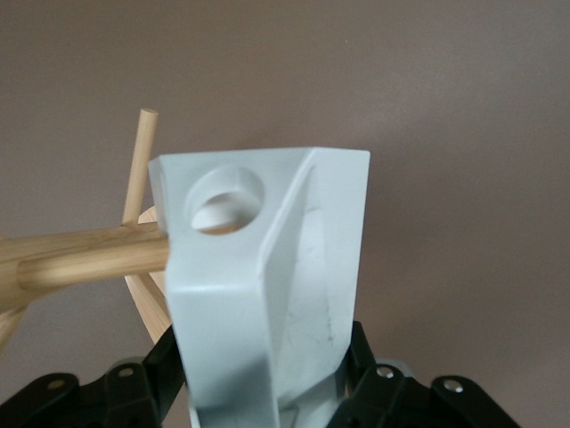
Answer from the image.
The estimated depth of point (x=125, y=141) from the camera is 36 centimeters.
The direct distance between the blocky handle at (x=268, y=285) and the wooden peg at (x=90, y=254) works out to 6 centimeters.
The segment joining point (x=125, y=141) and point (x=107, y=380) has a length of 30 centimeters.
The camera sees point (x=277, y=185) at a depth of 11 centimeters.
Looking at the blocky handle at (x=268, y=285) and point (x=369, y=56), the camera sits closer to the blocky handle at (x=268, y=285).
Measured in 3D, the distance from point (x=210, y=200) to point (x=369, y=56) is 34 centimeters.
